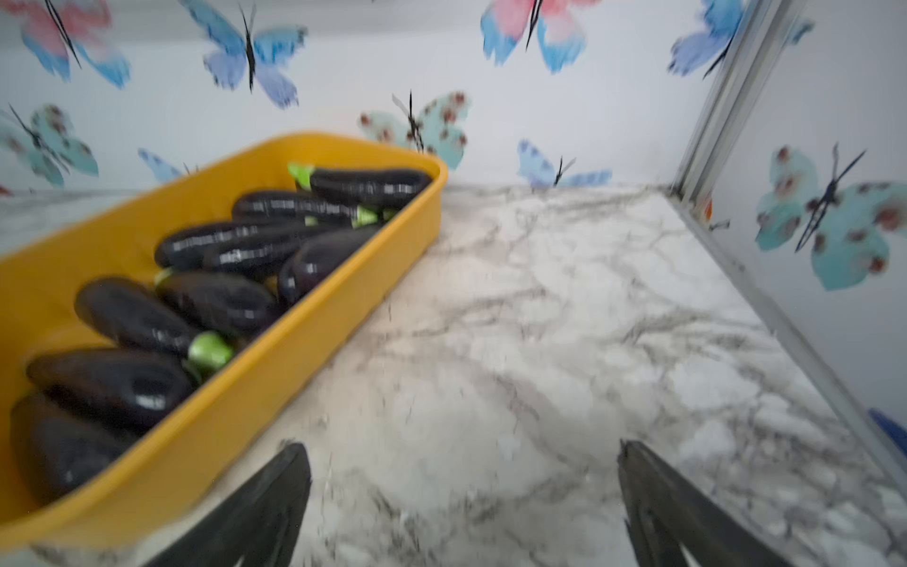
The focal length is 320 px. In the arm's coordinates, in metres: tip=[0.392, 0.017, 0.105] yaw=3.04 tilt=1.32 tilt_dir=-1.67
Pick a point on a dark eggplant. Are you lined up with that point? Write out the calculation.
Dark eggplant: pixel (118, 308)
Going straight down, the gripper lands at: (462, 550)
Offset right in the picture ~ -0.254 m
Offset up in the picture ~ 0.125 m
Picture right, in the arm's axes = (cos(yaw), sin(yaw)) = (cos(3.04), sin(3.04)) = (-0.995, 0.101)
Picture up, in the arm's axes = (-sin(yaw), cos(yaw)) = (-0.101, -0.995)
Move = offset right * picture right + offset up * picture up = -0.254 * (-0.995, 0.101) + 0.125 * (-0.101, -0.995) = (0.240, -0.150) m
Target = tip + move = (0.392, 0.017) + (0.240, -0.150) = (0.632, -0.133) m
Length of the move = sqrt(0.240**2 + (-0.150)**2) = 0.283 m
Lined up (within 0.02 m)? 0.283 >= 0.02, so no
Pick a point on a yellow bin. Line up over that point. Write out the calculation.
Yellow bin: pixel (158, 479)
Going straight down, the gripper lands at: (462, 550)
Offset right in the picture ~ -0.140 m
Offset up in the picture ~ 0.015 m
Picture right, in the arm's axes = (cos(yaw), sin(yaw)) = (cos(3.04), sin(3.04)) = (-0.995, 0.101)
Picture up, in the arm's axes = (-sin(yaw), cos(yaw)) = (-0.101, -0.995)
Move = offset right * picture right + offset up * picture up = -0.140 * (-0.995, 0.101) + 0.015 * (-0.101, -0.995) = (0.138, -0.029) m
Target = tip + move = (0.392, 0.017) + (0.138, -0.029) = (0.530, -0.012) m
Length of the move = sqrt(0.138**2 + (-0.029)**2) = 0.141 m
Lined up before the move (within 0.02 m)? 0.141 >= 0.02, so no
